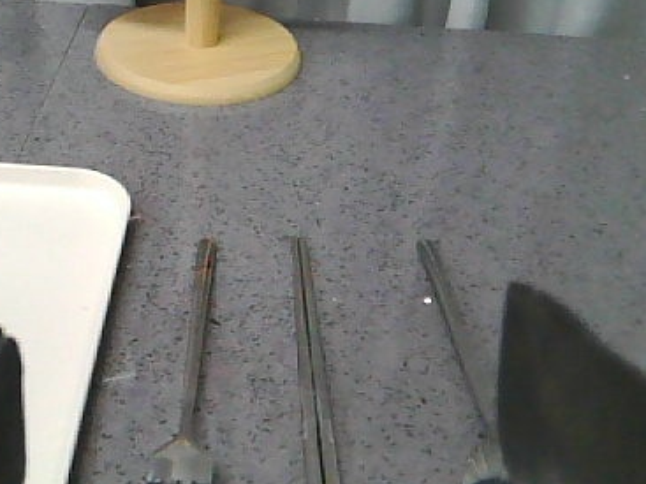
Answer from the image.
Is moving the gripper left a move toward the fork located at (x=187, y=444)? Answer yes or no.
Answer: yes
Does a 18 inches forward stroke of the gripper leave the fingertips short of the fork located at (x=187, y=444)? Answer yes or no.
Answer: no
